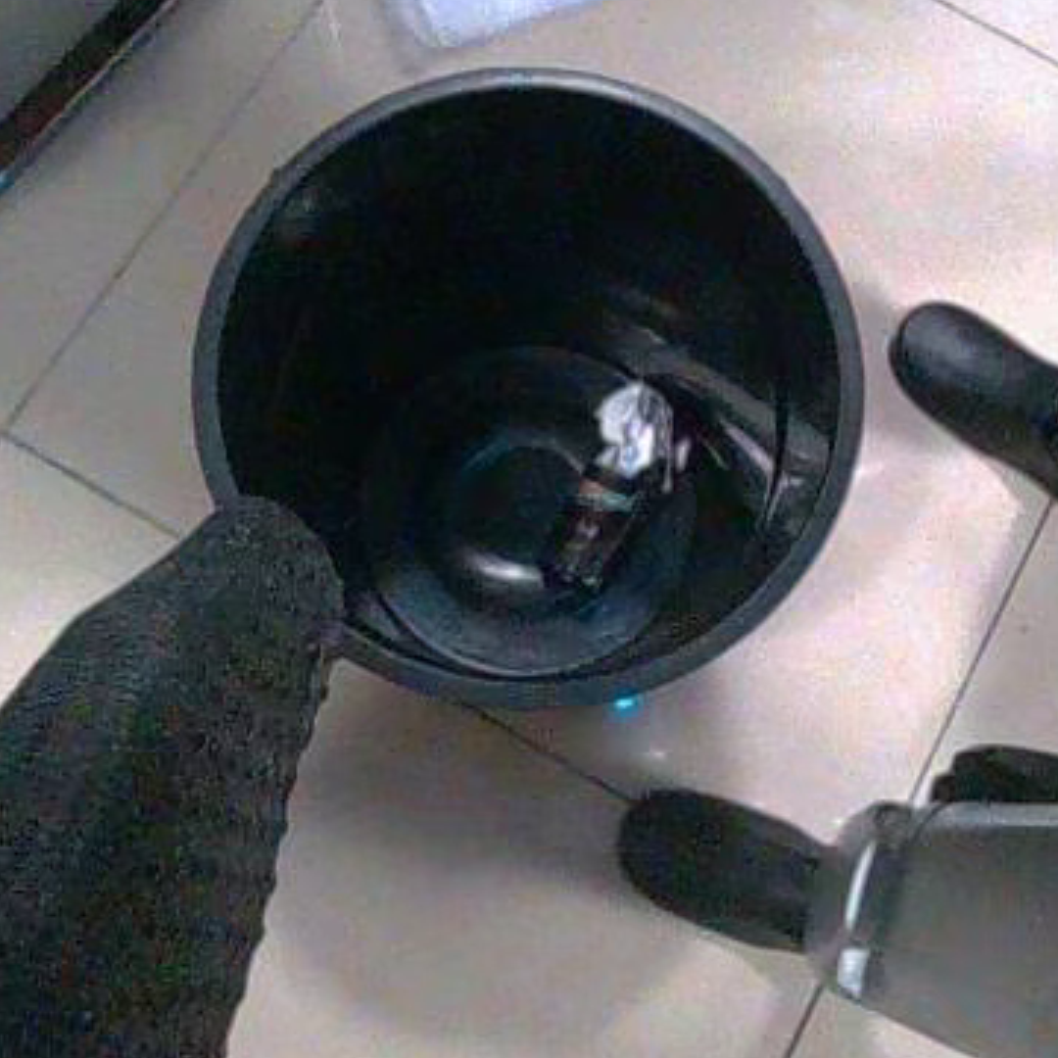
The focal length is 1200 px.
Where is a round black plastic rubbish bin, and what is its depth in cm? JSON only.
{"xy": [495, 380], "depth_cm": 71.5}
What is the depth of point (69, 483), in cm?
69.8
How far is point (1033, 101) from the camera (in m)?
0.813
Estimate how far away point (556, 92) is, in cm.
49.6
